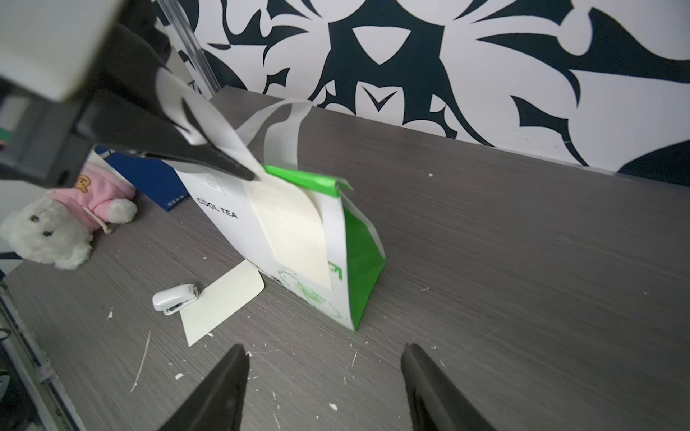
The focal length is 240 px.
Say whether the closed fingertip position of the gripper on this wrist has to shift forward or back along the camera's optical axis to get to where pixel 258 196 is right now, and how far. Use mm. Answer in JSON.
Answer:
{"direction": "forward", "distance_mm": 87}

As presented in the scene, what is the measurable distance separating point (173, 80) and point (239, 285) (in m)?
0.34

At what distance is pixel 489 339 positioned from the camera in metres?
0.30

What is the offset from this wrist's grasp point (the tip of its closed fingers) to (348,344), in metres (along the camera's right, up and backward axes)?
(0.022, -0.112, -0.236)

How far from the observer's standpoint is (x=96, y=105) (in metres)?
0.10

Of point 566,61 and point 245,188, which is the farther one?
point 566,61

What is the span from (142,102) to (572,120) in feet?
1.87

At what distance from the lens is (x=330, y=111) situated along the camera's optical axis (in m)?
0.62

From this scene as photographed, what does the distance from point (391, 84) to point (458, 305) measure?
0.42 meters

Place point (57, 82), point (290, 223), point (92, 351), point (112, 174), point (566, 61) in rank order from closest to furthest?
point (57, 82), point (290, 223), point (566, 61), point (92, 351), point (112, 174)

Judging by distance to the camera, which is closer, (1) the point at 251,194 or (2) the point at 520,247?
(1) the point at 251,194

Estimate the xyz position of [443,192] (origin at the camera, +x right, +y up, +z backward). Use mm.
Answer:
(199, 42, -432)

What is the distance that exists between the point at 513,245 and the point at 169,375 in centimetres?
53.8

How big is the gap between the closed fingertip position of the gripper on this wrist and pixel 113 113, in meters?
0.14

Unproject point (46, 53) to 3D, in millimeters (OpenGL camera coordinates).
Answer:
(-109, 58, -91)

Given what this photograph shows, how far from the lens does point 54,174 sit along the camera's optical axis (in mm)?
104

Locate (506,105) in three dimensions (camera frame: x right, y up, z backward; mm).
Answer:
(310, 186, -429)

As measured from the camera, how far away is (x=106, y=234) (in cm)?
52.7

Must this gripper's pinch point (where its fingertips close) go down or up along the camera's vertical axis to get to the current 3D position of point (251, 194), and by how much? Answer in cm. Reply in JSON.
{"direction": "up", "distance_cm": 6.8}

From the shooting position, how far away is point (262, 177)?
0.15m

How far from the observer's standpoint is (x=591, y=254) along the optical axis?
1.106ft

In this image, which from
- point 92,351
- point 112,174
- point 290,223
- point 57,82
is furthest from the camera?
point 112,174

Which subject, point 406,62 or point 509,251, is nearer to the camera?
point 509,251

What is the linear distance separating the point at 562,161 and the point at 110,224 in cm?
91.8

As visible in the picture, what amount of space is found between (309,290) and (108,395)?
34.8 cm

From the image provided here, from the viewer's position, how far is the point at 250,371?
13.22 inches

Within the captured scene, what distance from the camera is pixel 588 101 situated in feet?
1.22
